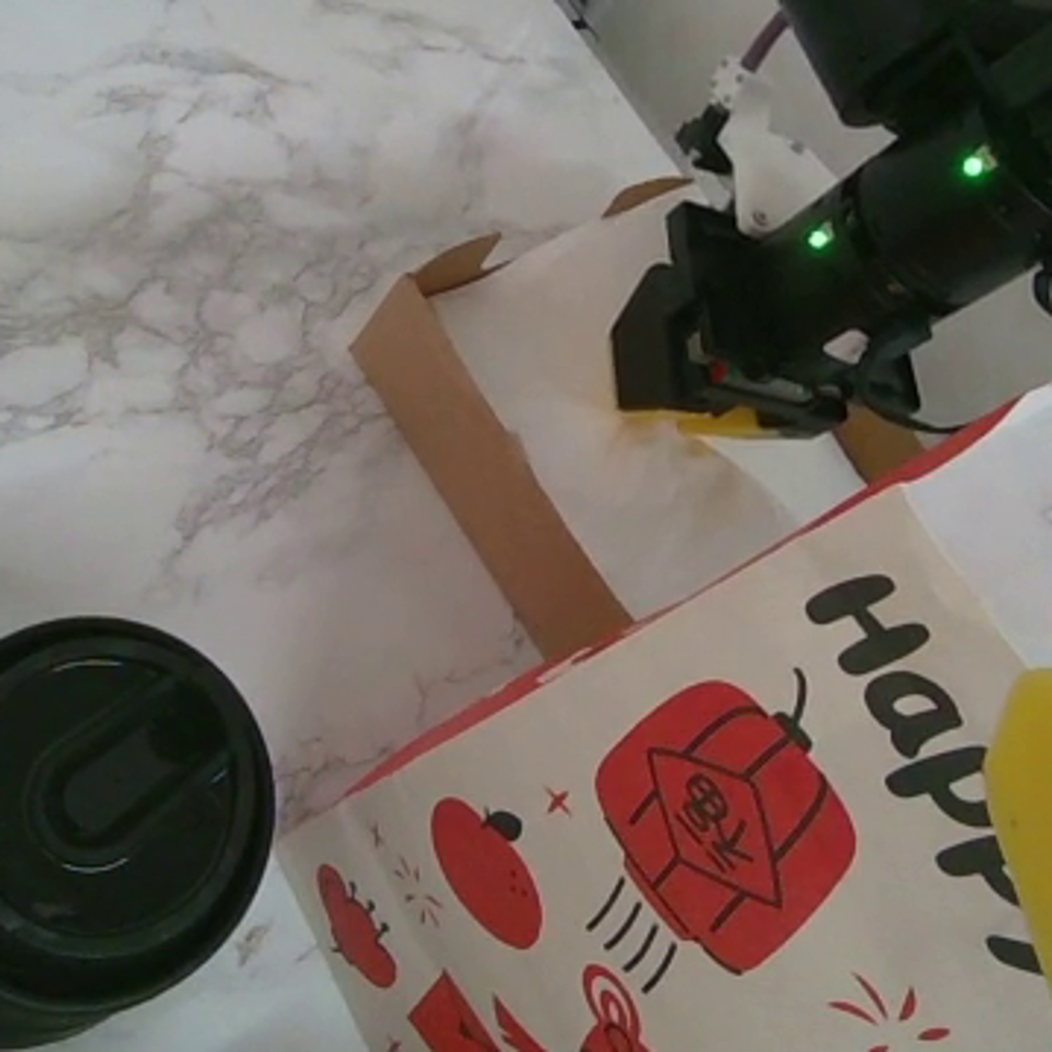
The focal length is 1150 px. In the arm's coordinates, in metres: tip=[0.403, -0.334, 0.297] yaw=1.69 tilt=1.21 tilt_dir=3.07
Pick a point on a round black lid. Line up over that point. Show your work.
Round black lid: at (80, 778)
Where the gripper would land: (9, 1016)
Error right in the image ~ 0.003 m
Error up in the image ~ 0.046 m
Image right, in the arm's axes = (cos(yaw), sin(yaw)) = (cos(1.69), sin(1.69)) = (-0.119, 0.993)
Image up, in the arm's axes = (-sin(yaw), cos(yaw)) = (-0.993, -0.119)
Move = error right * image right + error up * image up = 0.003 * (-0.119, 0.993) + 0.046 * (-0.993, -0.119) = (-0.046, -0.002) m
Target = tip + move = (0.403, -0.334) + (-0.046, -0.002) = (0.357, -0.336) m
Distance to move = sqrt((-0.046)**2 + (-0.002)**2) = 0.046 m
Lined up before moving (within 0.02 m)? 0.046 >= 0.02, so no
